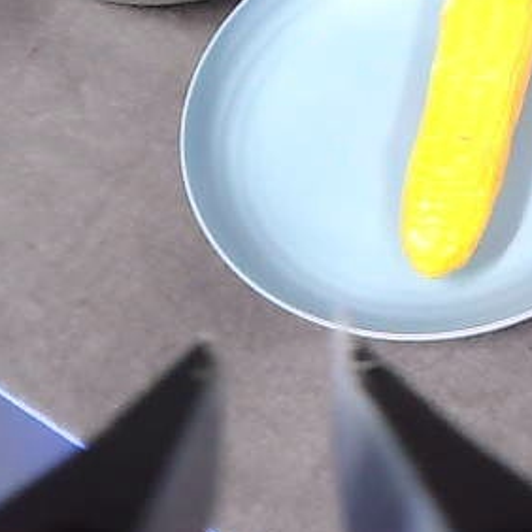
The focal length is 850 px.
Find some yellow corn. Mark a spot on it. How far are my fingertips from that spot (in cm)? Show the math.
Where the fingertips would meet: at (280, 357), depth ~ 13.4 cm
Yellow corn: at (489, 34), depth ~ 32.9 cm
Forward = object depth - fingertip depth = 32.9 - 13.4 = 19.5 cm
Right of the fingertips ~ 8.1 cm
Down from the fingertips ~ -8.7 cm
Straight-line distance = sqrt(forward**2 + right**2 + down**2) = sqrt(19.5**2 + 8.1**2 + (-8.7)**2) = 22.8 cm
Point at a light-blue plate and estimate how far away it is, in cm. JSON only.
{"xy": [306, 93], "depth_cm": 38.2}
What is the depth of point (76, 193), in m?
0.393
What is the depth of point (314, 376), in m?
0.324
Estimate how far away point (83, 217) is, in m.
0.385
